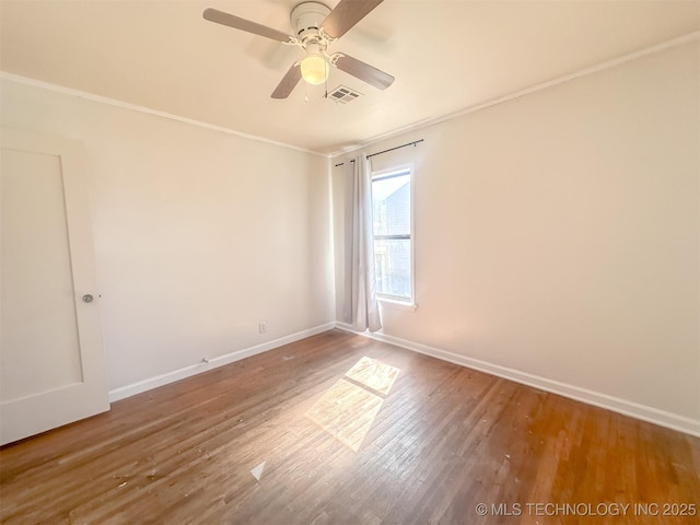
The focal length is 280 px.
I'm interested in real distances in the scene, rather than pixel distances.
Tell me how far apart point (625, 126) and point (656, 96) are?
8.2 inches

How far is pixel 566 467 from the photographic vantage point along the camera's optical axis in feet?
5.22

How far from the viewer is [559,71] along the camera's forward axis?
81.2 inches

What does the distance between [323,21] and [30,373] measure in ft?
9.71

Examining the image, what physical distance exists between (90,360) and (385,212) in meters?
3.14

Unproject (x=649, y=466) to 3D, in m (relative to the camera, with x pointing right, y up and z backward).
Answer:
(1.71, -1.17, -1.58)

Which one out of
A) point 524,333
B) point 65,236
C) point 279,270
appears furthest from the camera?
point 279,270

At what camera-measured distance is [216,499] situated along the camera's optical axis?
4.74 ft

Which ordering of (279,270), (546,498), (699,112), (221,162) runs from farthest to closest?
(279,270) → (221,162) → (699,112) → (546,498)

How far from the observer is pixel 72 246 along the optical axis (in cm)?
208

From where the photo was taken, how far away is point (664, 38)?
1.75 m

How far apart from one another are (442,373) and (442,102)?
8.26 feet

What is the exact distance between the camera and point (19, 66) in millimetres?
1830

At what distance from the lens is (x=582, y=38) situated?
5.64ft

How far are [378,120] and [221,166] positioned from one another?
5.60ft

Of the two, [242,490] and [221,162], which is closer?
[242,490]

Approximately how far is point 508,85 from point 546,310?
6.13ft

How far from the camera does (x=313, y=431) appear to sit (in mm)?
1934

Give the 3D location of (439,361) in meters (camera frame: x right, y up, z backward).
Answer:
(0.95, -1.05, -2.94)

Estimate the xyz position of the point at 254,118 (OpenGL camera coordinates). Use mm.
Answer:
(-926, 1391, -2674)

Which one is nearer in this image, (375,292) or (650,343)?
(650,343)

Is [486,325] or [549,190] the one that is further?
[486,325]

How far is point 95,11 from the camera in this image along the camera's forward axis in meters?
1.42
